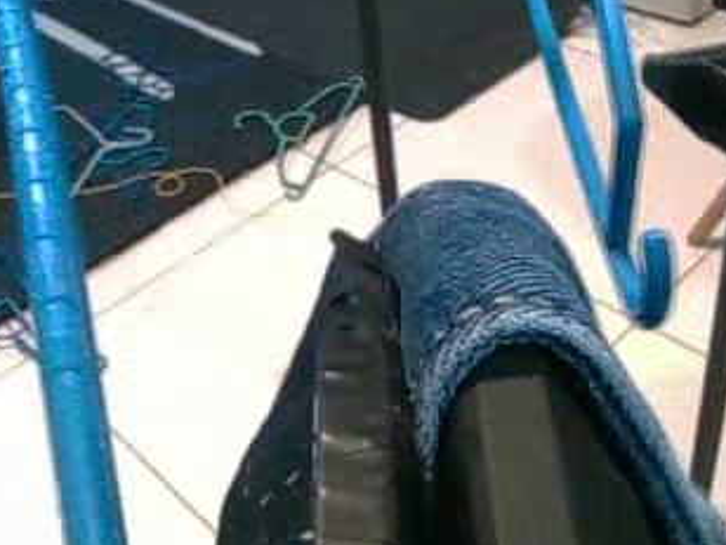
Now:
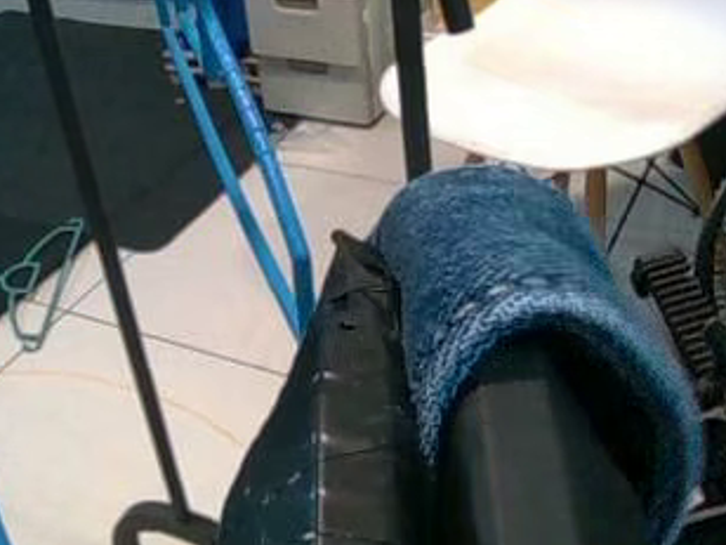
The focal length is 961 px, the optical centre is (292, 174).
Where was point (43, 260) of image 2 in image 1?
[318, 112]
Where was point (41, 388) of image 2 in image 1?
[295, 235]
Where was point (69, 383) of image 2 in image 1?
[322, 236]
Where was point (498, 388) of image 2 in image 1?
on the gripper
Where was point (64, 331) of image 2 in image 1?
[327, 185]
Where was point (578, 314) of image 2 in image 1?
on the gripper
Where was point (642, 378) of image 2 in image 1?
on the gripper
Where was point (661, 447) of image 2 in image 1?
on the gripper
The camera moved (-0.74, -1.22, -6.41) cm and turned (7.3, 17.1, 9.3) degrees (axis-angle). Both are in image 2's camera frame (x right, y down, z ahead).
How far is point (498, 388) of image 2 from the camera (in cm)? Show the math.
In image 1: it moves with the camera, so can't triangulate
Estimated depth ~ 6.8 cm
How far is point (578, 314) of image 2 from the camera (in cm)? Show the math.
In image 1: it moves with the camera, so can't triangulate
Estimated depth ~ 7.0 cm
